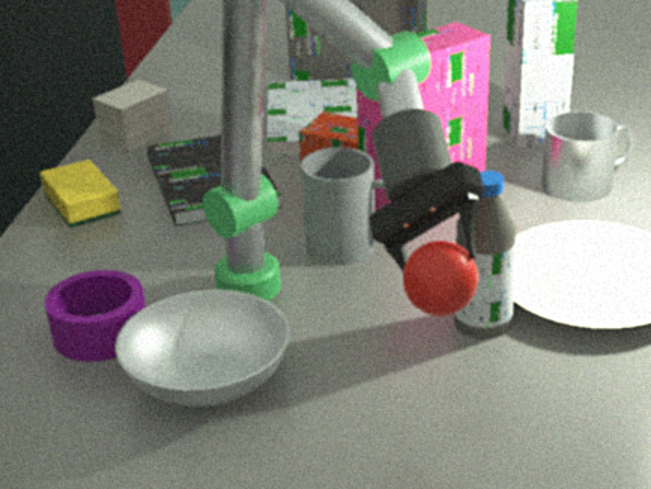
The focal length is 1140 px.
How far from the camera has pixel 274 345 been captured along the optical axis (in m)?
1.14

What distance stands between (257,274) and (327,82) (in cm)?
55.8

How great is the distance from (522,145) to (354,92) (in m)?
0.28

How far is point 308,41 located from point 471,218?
31.09 inches

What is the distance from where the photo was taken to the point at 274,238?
1370 millimetres

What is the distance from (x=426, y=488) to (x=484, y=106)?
21.72 inches

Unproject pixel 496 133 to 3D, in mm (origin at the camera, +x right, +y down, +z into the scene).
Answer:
(240, -156, 1594)

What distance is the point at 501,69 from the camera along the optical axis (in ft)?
5.86

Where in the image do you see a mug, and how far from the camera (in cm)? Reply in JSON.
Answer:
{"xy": [582, 161], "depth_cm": 138.6}

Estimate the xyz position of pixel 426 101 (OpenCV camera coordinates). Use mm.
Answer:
(116, -164, 1315)

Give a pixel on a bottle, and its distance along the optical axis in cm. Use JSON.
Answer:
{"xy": [490, 264], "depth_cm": 112.7}

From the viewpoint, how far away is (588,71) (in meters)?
1.77

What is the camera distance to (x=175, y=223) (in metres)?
1.40

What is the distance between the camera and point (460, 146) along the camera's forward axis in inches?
54.33

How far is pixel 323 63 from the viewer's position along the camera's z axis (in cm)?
174.3

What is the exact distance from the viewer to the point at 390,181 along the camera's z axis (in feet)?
3.44
